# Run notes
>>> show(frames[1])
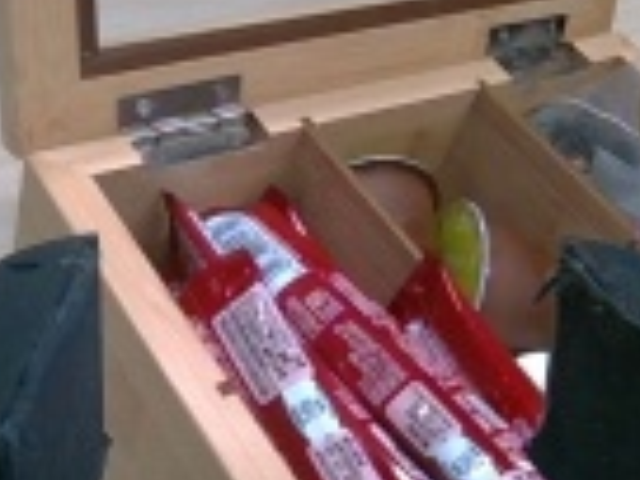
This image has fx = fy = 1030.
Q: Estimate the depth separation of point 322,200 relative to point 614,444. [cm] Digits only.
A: 18.5
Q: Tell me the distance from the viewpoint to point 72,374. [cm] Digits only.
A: 9.0
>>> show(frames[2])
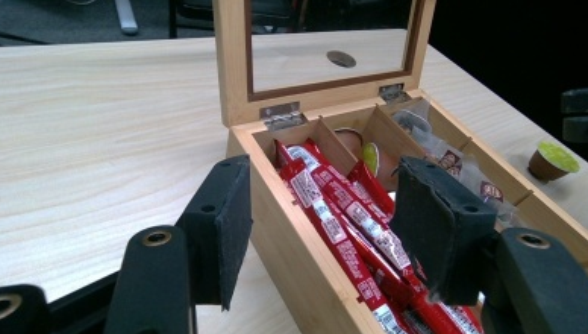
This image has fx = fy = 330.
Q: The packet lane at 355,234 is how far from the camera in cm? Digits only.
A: 21.1
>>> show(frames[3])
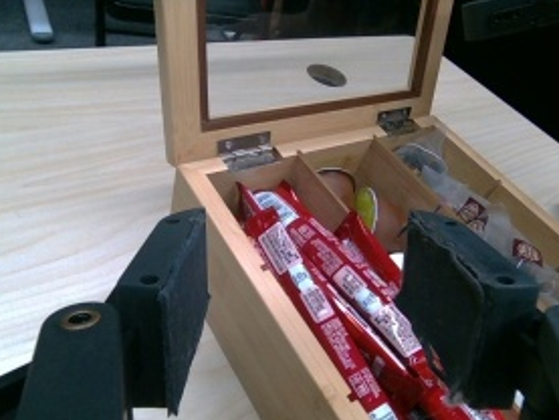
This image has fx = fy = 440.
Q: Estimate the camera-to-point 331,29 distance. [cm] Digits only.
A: 28.8
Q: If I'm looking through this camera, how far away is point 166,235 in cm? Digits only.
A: 8.9
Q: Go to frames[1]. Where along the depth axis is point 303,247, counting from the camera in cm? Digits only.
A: 26.7
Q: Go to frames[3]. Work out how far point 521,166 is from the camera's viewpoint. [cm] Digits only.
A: 50.2
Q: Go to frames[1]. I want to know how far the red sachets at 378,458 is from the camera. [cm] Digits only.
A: 21.5
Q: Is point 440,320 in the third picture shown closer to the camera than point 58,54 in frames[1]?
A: yes
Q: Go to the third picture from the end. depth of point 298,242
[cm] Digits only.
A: 26.9
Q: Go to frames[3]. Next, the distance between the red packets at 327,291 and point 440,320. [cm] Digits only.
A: 12.7
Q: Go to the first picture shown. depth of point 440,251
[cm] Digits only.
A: 30.5
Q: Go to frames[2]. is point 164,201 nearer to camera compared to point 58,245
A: no
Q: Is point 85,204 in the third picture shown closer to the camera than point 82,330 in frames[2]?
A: no
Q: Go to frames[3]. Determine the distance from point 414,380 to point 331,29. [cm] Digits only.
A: 21.7
